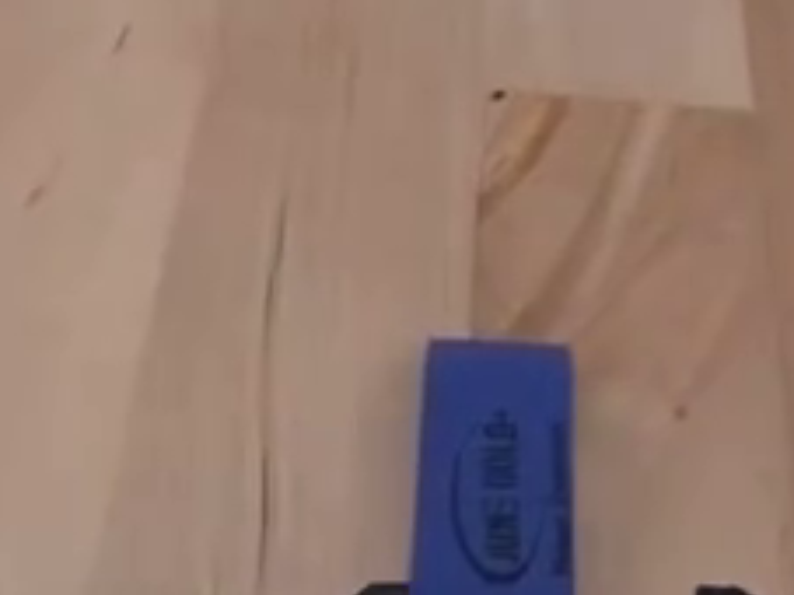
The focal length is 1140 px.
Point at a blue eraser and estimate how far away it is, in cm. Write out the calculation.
Location: (491, 547)
Opposite edges: (417, 505), (568, 505)
Span in pixels = 568 − 417 = 151 px
Real span ≈ 1.9 cm
Depth = focal length × real span / span in pixels = 1140 × 1.9 / 151 = 14.3 cm
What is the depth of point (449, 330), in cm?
16.7
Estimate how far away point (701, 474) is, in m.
0.158
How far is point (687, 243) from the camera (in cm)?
17.8
